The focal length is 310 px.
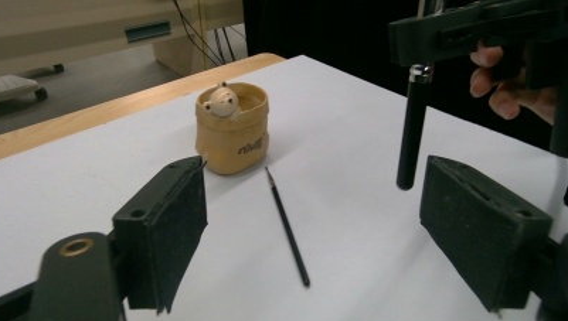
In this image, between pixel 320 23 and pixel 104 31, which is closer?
pixel 320 23

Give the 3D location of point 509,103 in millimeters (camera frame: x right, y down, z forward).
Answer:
(167, -42, 227)

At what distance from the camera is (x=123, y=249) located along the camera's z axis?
0.213 feet

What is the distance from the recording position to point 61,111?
1548mm

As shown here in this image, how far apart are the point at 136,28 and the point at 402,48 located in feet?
5.00

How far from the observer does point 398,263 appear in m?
0.27

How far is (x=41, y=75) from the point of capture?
1821 mm

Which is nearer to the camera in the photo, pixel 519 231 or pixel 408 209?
pixel 519 231

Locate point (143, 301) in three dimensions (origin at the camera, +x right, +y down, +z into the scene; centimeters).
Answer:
(-3.1, 3.1, 6.8)

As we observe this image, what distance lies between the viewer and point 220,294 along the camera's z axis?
0.795 ft

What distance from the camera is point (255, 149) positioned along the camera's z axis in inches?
13.49

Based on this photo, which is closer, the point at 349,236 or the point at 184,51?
the point at 349,236

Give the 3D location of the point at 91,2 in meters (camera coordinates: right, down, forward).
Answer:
(-0.780, -0.643, 1.223)

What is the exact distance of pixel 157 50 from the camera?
199.9cm

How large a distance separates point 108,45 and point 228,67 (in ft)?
3.39

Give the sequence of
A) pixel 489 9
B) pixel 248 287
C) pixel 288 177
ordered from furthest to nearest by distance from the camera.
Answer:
1. pixel 288 177
2. pixel 248 287
3. pixel 489 9

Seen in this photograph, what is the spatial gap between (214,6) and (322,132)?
1.43 m

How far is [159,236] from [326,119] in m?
0.40

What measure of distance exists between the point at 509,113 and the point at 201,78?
0.49 m

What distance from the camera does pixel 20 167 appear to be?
341 mm

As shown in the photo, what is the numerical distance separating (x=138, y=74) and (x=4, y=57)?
2.614ft

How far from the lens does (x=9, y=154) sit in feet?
1.25

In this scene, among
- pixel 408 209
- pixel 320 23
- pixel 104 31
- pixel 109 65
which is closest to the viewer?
pixel 408 209
